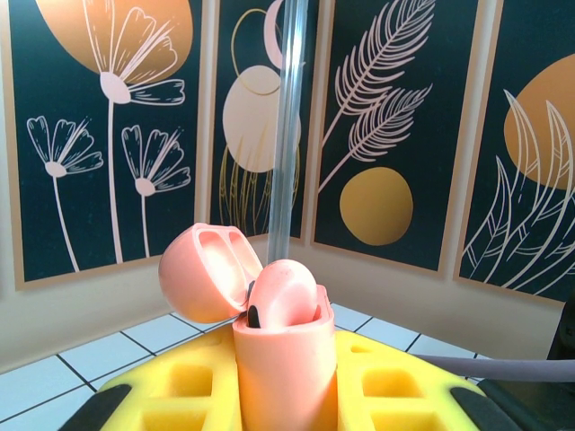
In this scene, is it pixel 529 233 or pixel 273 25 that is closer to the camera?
pixel 529 233

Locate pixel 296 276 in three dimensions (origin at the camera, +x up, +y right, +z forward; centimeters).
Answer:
(-1.2, 0.2, 7.2)

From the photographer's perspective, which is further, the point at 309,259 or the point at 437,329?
the point at 309,259

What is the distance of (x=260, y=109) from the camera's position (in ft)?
2.798

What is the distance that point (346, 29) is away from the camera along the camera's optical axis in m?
0.810

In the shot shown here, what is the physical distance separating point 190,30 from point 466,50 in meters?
0.526

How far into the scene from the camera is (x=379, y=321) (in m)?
0.732

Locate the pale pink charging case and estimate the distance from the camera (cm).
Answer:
(283,359), 6.3 cm

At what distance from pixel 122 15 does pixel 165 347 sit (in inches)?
21.28

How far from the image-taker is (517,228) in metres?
0.648

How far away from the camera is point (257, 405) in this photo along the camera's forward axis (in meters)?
0.065

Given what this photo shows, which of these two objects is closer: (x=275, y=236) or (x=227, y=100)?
(x=227, y=100)

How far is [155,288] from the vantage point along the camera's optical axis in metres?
0.698

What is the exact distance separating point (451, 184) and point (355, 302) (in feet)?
1.153

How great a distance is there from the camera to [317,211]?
2.974ft

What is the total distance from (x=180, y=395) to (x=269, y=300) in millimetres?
26

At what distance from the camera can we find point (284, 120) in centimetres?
91.1

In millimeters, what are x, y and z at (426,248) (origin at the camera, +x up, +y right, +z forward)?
(-65, 298, 751)
